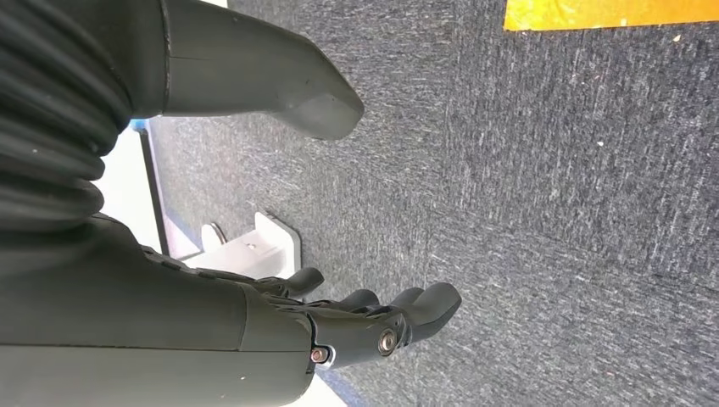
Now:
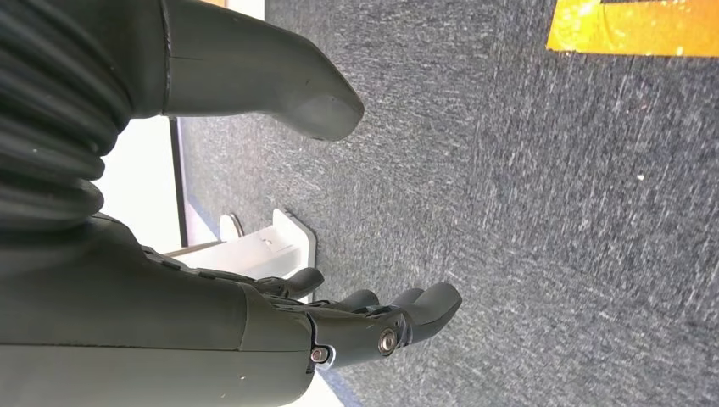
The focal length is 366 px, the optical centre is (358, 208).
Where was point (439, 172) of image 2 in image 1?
[414, 159]
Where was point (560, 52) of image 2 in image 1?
[517, 31]
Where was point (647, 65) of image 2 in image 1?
[596, 38]
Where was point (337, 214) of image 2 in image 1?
[319, 211]
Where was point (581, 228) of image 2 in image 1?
[551, 198]
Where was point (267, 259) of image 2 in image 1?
[253, 262]
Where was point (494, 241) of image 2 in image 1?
[472, 219]
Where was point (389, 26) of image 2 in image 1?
[353, 21]
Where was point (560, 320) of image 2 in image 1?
[541, 288]
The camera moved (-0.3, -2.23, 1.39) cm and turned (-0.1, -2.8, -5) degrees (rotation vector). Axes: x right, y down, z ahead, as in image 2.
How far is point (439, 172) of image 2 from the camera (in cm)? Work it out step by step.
In image 1: (414, 159)
Lens distortion: small
Corrected for the turn = (414, 159) rotated by (0.1, 2.8, 5) degrees = (437, 164)
Shift in y = 164 - 172 = -8 px, too small to triangulate
Estimated depth ≈ 86.4 cm
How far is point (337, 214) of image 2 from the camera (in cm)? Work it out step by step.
In image 1: (319, 211)
Lens distortion: small
Corrected for the turn = (319, 211) rotated by (0.1, 2.8, 5) degrees = (337, 208)
Shift in y = 208 - 214 = -6 px, too small to triangulate
Estimated depth ≈ 127.3 cm
